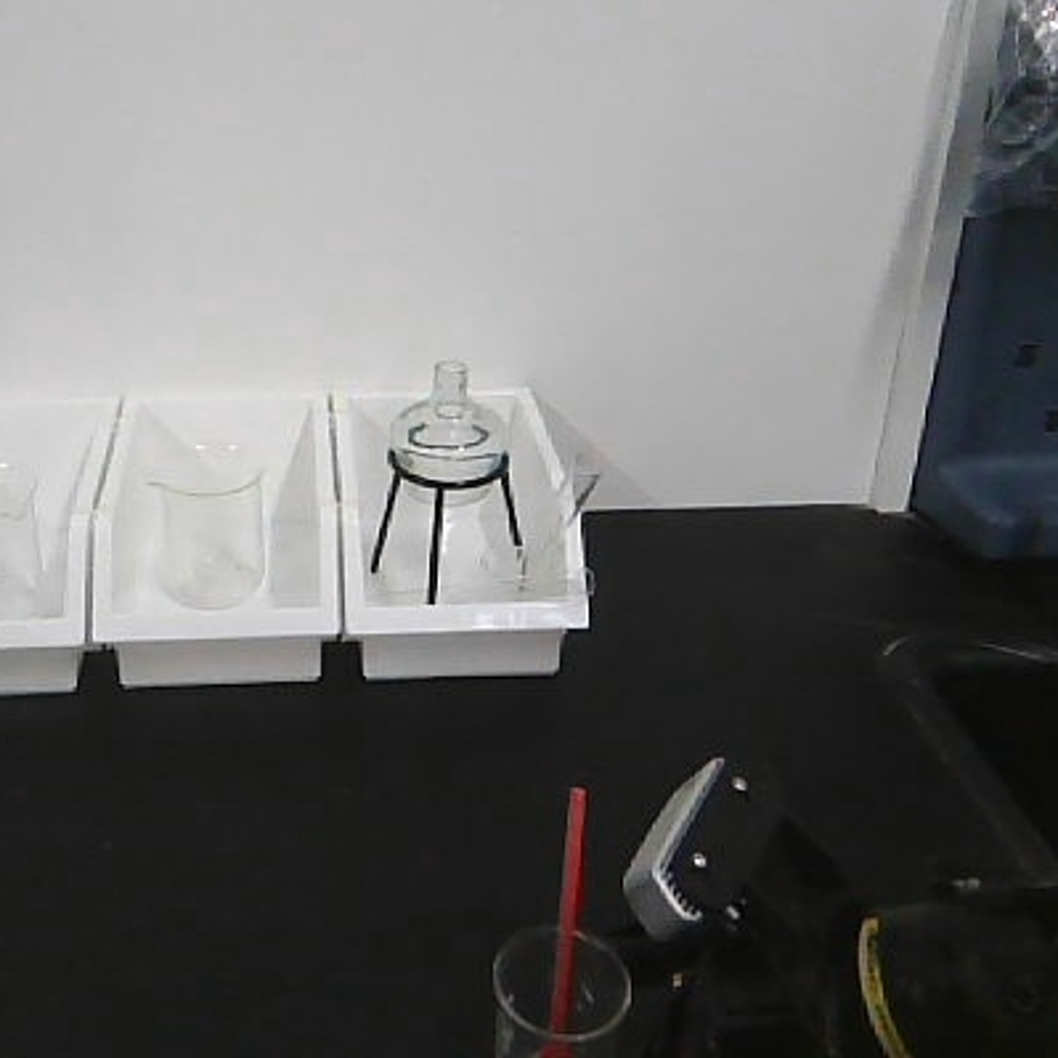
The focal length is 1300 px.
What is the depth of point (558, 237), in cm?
96.0
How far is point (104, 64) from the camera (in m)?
0.896
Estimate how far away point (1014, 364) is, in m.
1.012
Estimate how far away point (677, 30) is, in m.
0.909
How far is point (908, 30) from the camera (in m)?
0.925
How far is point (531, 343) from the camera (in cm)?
99.3
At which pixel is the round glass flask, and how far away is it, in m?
(454, 454), 0.902 m
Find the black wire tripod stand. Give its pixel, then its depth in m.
(444, 481), 0.868 m
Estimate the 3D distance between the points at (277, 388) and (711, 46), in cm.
40.0
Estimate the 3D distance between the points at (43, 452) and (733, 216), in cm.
54.5
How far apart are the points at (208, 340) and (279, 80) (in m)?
0.200
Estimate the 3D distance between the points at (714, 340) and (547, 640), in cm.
30.3
